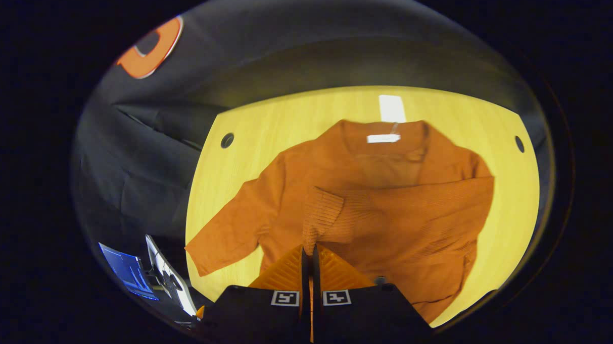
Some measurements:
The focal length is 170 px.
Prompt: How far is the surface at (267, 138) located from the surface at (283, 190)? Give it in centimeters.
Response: Looks like 16.4 centimeters.

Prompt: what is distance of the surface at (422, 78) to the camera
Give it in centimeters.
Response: I'd estimate 24.7 centimeters.

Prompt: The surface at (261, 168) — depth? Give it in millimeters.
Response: The surface at (261, 168) sits about 368 millimeters away.

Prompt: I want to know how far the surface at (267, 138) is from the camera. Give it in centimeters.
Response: Around 39.4 centimeters.

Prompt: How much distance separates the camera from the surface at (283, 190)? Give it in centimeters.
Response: 32.2 centimeters.

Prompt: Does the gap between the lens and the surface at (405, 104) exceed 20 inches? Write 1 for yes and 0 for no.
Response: 0

